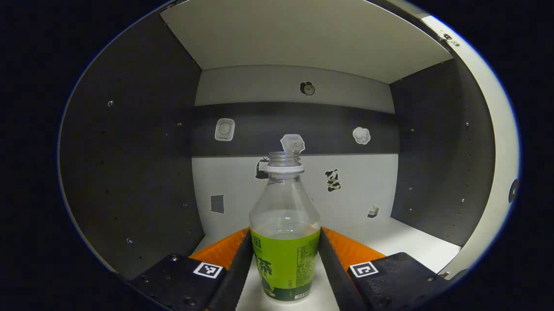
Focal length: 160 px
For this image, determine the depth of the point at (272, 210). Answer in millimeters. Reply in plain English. Along the camera's viewing axis, the point at (272, 210) is 111 mm out.
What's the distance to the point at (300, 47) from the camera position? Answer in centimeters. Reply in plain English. The point at (300, 47) sits 22.8 cm from the camera.
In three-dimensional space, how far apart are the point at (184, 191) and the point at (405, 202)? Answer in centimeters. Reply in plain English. Taking depth into account, the point at (184, 191) and the point at (405, 202) are 50.0 cm apart.
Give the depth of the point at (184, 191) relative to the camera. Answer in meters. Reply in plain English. The point at (184, 191) is at a depth of 0.242 m.
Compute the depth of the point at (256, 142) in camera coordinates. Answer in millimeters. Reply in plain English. The point at (256, 142) is at a depth of 286 mm.
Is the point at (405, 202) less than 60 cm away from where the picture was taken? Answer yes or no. yes
